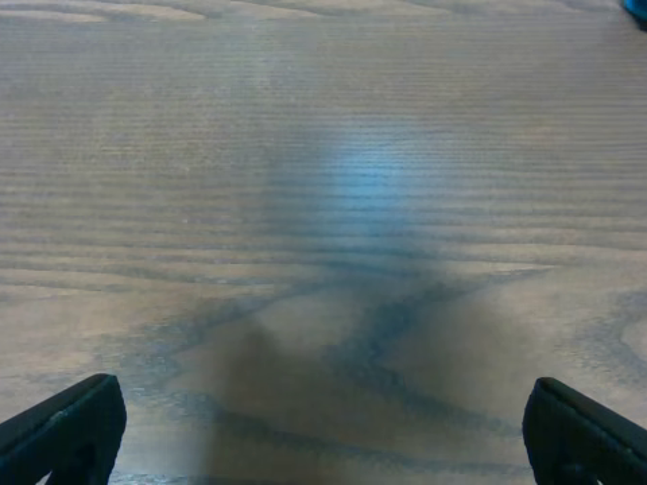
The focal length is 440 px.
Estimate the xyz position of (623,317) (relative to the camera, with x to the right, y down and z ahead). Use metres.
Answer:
(0.136, 0.034, 0.198)

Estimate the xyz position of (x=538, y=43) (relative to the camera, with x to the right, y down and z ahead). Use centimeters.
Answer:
(13.4, -12.4, 27.3)

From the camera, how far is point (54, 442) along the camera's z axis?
0.073 m

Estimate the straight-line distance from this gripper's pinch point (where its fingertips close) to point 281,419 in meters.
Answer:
0.089

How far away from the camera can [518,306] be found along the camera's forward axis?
198 mm

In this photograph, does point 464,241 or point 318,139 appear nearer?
point 464,241

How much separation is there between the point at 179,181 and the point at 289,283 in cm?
7.9

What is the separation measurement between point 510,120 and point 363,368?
0.162 metres

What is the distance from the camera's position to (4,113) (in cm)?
23.6

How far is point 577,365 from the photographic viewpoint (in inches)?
7.38

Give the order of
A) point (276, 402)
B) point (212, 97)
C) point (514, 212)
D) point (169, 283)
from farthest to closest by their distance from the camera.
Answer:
point (212, 97) > point (514, 212) > point (169, 283) > point (276, 402)

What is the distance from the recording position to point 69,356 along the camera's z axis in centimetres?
18.2

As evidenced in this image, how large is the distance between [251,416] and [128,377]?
5.4 centimetres

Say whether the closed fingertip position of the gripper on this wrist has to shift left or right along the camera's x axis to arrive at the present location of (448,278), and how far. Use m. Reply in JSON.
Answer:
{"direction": "right", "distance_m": 0.059}

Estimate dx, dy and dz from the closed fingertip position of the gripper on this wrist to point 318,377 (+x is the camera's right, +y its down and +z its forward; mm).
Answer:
(0, 22, 87)

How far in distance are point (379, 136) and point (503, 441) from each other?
0.156m

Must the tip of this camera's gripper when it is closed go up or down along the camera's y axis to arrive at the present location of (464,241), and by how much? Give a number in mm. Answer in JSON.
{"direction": "up", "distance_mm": 34}

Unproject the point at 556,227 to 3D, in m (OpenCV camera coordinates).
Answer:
(0.115, -0.008, 0.217)

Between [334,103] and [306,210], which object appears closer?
[306,210]

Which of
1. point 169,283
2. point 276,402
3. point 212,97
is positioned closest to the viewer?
point 276,402

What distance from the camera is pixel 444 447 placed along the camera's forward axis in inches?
6.78

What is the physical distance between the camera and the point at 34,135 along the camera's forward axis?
230 mm

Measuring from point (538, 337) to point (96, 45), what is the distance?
0.951 feet

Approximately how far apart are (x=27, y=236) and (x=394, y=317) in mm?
176

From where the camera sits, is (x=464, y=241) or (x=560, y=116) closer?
(x=464, y=241)

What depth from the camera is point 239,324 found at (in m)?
0.191

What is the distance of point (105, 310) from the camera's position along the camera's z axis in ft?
0.627
